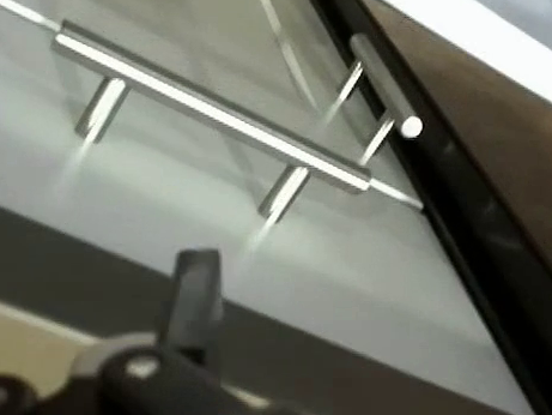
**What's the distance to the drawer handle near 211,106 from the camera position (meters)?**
0.315 m

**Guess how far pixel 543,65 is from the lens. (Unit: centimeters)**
29.0 cm

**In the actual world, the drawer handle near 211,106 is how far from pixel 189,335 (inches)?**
7.8 in

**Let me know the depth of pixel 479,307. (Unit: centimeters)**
39.4 cm

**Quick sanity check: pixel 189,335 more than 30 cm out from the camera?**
nope

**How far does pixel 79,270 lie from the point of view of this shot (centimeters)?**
22.6 cm

